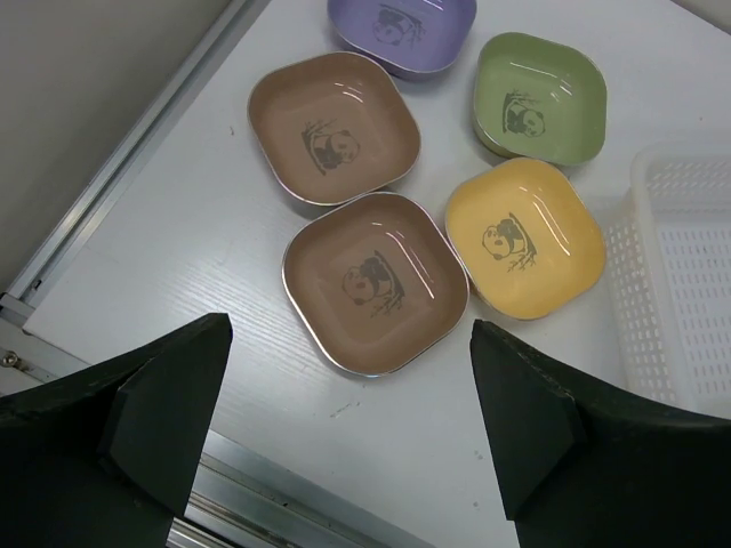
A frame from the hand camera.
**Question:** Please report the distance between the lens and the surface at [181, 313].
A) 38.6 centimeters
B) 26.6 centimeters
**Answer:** A)

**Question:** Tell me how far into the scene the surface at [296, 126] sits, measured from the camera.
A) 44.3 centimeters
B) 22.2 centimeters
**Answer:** A)

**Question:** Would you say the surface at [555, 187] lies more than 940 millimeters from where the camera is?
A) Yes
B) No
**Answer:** B)

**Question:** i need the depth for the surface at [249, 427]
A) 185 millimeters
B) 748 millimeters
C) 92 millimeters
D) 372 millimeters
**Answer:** D)

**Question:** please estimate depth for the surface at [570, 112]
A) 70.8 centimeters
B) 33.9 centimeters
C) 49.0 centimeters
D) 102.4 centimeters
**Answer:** C)

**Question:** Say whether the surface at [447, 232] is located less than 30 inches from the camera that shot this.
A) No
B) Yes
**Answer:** B)

